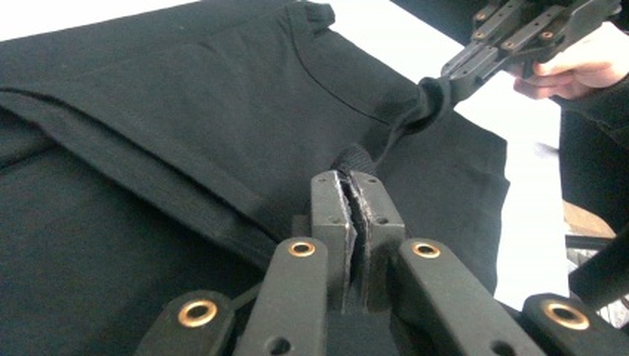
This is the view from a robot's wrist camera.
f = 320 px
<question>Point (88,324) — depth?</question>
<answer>12.5 centimetres.</answer>
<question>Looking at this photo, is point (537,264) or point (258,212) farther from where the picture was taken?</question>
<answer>Point (537,264).</answer>
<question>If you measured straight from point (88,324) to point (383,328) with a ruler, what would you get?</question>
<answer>13.2 centimetres.</answer>
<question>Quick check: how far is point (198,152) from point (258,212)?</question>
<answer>5.4 centimetres.</answer>
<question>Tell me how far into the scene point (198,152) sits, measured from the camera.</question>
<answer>19.2 centimetres.</answer>
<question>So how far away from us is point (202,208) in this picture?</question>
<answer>16.9 centimetres.</answer>
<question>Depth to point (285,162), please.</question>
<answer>21.4 centimetres.</answer>
